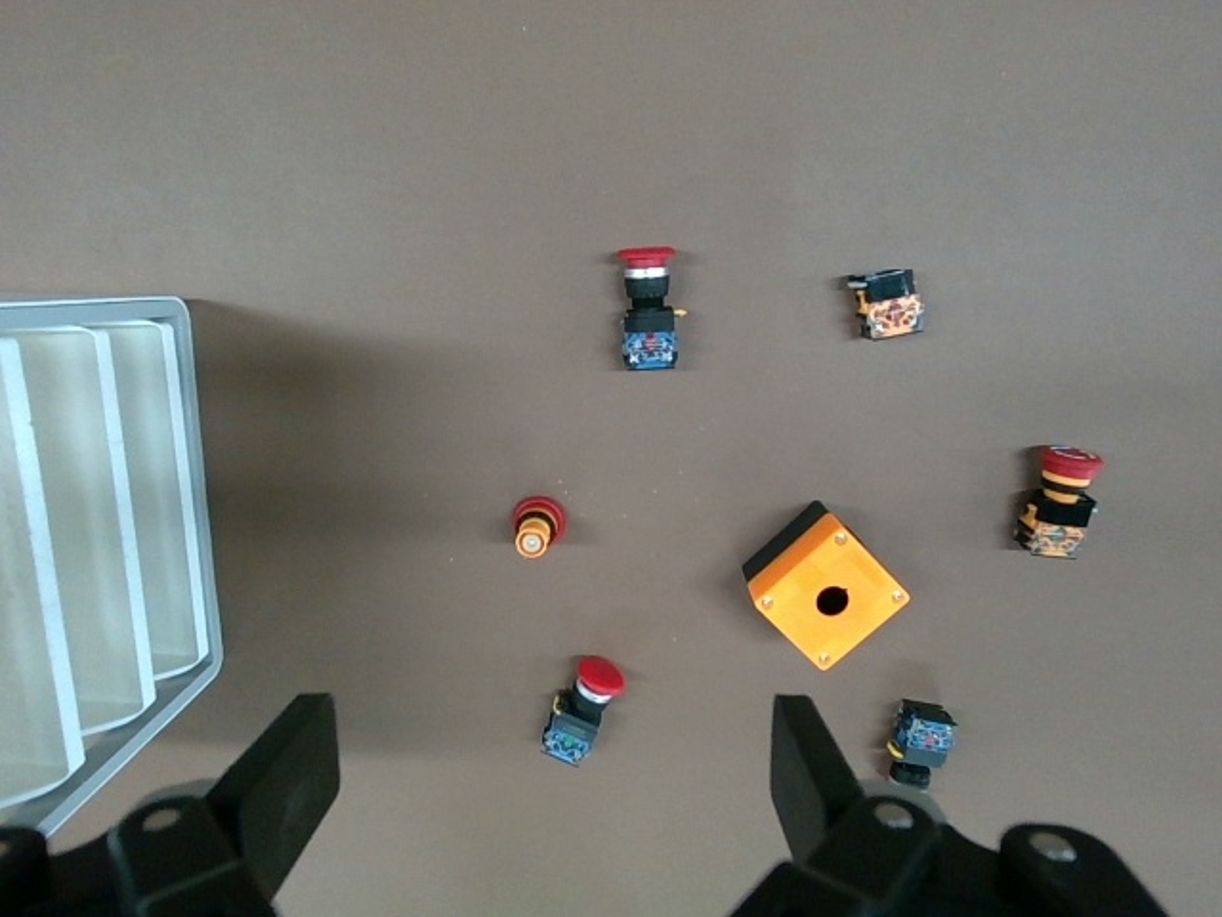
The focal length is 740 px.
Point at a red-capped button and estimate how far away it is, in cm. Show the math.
Pixel: (600, 677)
Edge pixels: (583, 659), (617, 693)
Size in the image = √((617 - 583)² + (693 - 659)²) = 48 px
Real size ≈ 3.5 cm
Depth = focal length × real size / size in the image = 740 × 3.5 / 48 = 54.0 cm
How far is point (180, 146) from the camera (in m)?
0.480
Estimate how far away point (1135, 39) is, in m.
0.457
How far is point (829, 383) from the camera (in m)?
0.513
